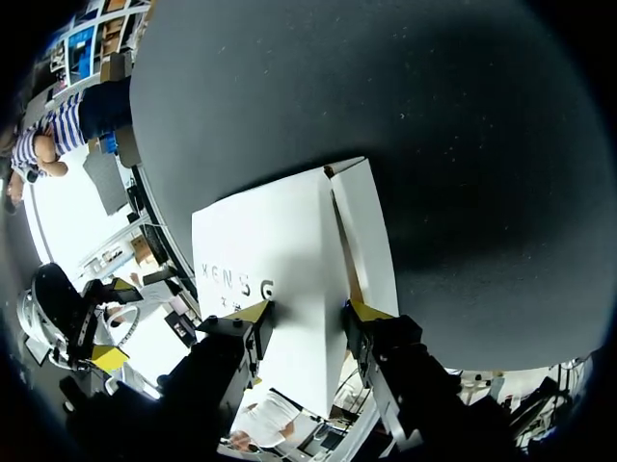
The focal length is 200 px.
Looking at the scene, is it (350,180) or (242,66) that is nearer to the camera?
(350,180)

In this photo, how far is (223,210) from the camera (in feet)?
0.502

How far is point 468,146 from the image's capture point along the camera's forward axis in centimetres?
7.1

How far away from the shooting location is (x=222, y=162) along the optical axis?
0.627 ft

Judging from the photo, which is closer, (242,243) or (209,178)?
(242,243)

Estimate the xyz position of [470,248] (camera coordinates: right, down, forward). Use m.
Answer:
(0.094, 0.010, 0.092)

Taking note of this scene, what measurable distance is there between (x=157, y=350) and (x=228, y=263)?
11.985ft

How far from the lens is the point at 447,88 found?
2.42 inches

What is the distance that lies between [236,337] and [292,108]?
13.3 cm

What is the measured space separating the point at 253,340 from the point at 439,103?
13.8 centimetres

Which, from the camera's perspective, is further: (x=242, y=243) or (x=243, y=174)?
(x=243, y=174)

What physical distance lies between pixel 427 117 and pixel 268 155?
0.117 metres

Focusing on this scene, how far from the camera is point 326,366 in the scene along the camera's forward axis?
0.090 m

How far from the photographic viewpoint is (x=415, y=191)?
0.100 meters

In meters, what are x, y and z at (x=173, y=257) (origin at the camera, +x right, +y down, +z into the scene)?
(-0.885, 0.165, 1.078)

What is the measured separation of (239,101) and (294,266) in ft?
0.464

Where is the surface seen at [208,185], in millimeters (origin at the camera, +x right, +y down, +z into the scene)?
(-131, -59, 231)

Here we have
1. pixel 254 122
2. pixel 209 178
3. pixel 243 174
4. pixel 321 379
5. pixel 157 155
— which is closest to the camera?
pixel 321 379

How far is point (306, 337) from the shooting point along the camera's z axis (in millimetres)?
98

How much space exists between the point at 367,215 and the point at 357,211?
0.011 metres

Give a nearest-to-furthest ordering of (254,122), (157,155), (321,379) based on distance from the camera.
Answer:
(321,379), (254,122), (157,155)

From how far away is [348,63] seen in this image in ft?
0.268

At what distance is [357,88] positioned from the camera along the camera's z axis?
3.48 inches
